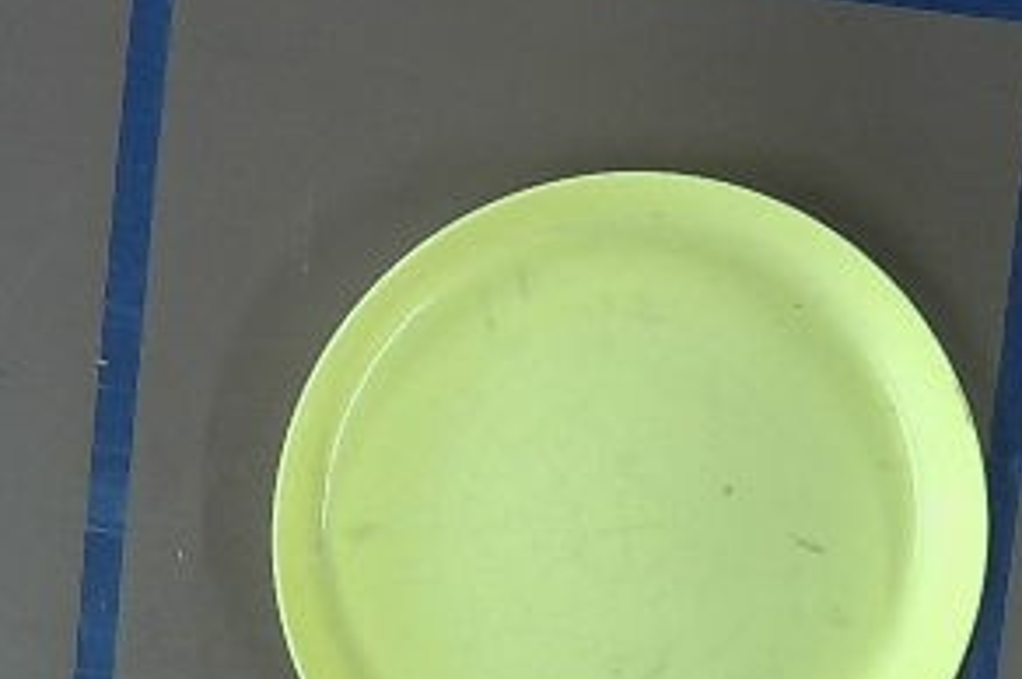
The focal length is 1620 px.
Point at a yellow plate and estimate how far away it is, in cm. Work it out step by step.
Position in the image: (635, 516)
Edge pixels: (274, 530), (985, 530)
Span in the image = 985 - 274 = 711 px
Physical span ≈ 18.6 cm
Distance from the camera = focal length · physical span / span in the image = 1620 · 18.6 / 711 = 42.4 cm
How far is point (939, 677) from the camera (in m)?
0.429
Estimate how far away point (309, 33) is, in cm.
41.1
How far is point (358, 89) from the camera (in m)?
0.413
